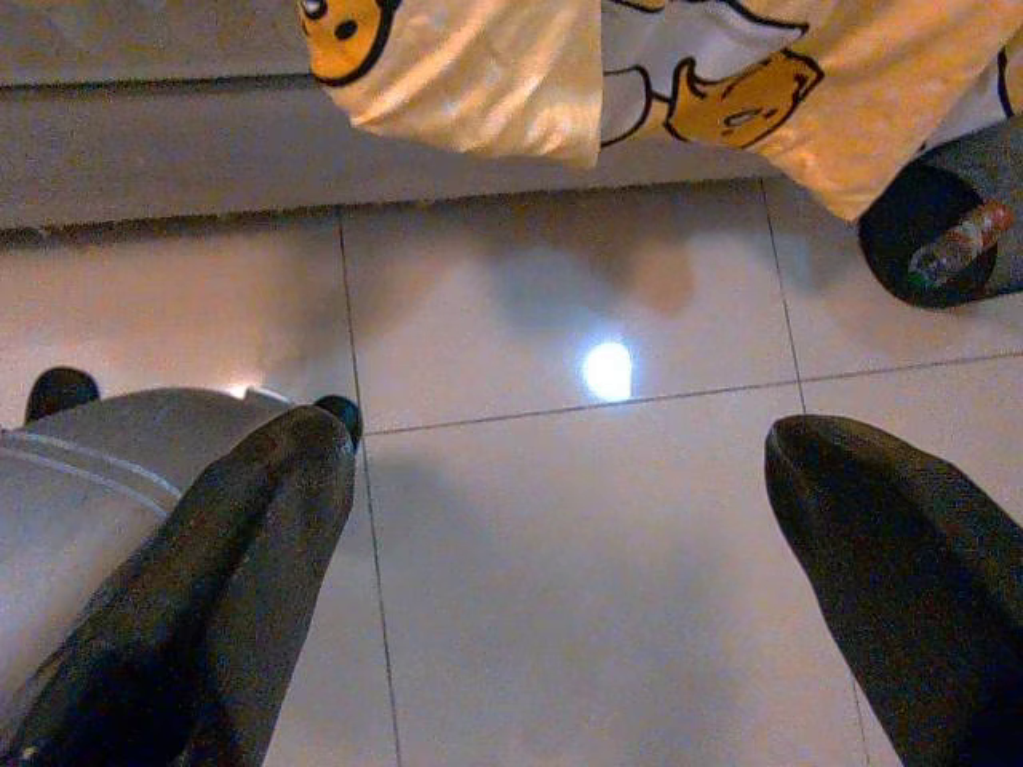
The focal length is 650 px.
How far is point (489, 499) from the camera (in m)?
0.689
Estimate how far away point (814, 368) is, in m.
0.783
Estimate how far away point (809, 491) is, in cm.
9.2
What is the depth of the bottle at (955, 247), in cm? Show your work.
Physical size ≈ 13.8 cm
Opposite edges: (910, 283), (1007, 208)
Size in the image = √((1007 - 910)² + (283 - 208)²) = 123 px
Depth = focal length × physical size / size in the image = 650 × 13.8 / 123 = 72.9 cm
